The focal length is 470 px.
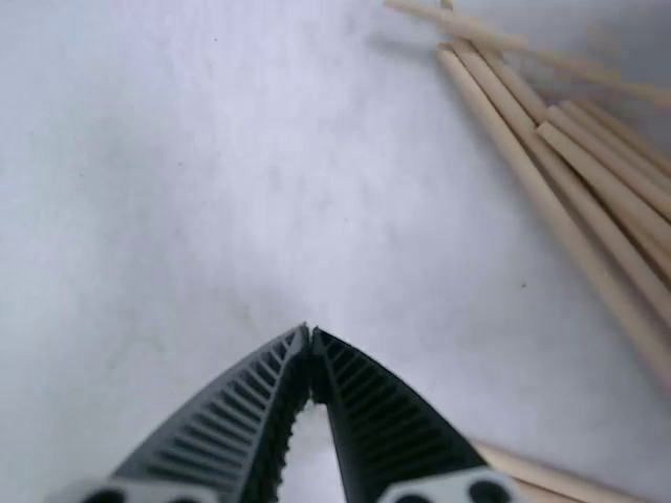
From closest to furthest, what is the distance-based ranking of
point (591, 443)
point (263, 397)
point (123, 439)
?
point (263, 397)
point (591, 443)
point (123, 439)

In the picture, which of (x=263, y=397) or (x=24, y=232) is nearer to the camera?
(x=263, y=397)

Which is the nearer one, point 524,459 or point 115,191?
point 524,459

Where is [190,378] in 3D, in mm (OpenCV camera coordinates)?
(-54, 47, 177)

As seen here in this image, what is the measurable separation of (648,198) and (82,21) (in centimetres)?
23.1

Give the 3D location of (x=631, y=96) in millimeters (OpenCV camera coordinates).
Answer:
(96, -50, 155)

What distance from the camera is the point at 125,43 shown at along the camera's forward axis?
200 millimetres

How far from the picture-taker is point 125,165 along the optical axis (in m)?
0.194

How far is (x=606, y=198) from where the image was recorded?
149mm

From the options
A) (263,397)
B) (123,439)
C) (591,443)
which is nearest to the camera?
(263,397)

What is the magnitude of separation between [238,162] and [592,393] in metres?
0.146

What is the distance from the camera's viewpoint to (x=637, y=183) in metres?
0.146

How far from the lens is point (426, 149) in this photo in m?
0.168

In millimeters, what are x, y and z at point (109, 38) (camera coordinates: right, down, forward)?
(-96, -91, 202)

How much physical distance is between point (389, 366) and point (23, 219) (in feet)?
0.542

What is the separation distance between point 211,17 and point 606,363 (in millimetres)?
192

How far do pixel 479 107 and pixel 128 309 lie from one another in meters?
0.152

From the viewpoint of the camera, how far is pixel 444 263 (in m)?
0.162

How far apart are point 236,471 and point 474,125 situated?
0.134 meters

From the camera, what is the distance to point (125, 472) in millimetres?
78

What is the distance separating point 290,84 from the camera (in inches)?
7.15

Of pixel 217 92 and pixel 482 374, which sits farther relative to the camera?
pixel 217 92

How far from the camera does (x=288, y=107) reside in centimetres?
18.1
